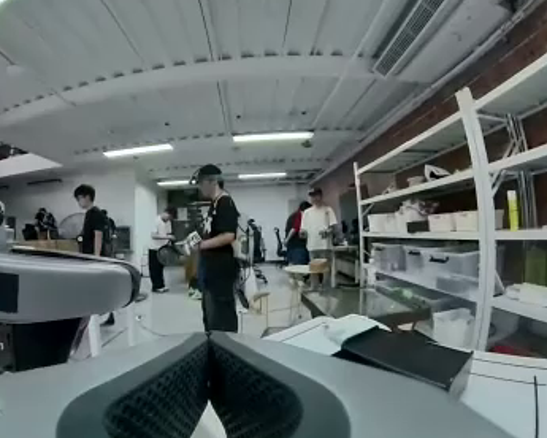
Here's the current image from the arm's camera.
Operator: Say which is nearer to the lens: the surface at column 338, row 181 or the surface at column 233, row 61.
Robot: the surface at column 233, row 61
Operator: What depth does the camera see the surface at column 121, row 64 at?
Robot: 6.2 feet
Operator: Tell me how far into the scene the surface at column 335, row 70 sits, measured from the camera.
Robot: 7.9 feet
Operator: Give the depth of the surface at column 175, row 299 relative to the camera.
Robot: 11.7 feet
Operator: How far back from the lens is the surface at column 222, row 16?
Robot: 5.4 feet
